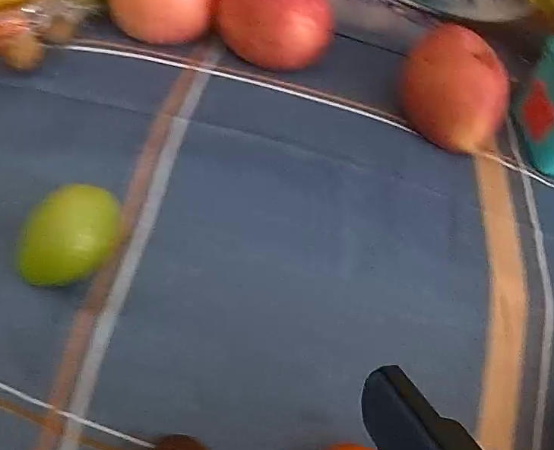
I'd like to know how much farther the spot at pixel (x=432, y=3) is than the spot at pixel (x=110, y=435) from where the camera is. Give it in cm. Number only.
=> 14.1
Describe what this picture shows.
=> A green fruit and several reddish, peach-like fruits sit on a blue-grey cloth with white, orange and brown stripes, with a dark gripper tip at the bottom and other items partly visible around the edges.
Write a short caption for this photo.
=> Green and reddish fruits on a striped blue-grey cloth.
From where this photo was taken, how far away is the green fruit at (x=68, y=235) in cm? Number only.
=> 17.7
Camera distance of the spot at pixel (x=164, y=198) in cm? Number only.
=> 22.5
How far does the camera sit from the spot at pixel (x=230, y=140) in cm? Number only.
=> 25.2
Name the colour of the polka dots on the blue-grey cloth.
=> The cloth has no polka dots; it's patterned with stripes.
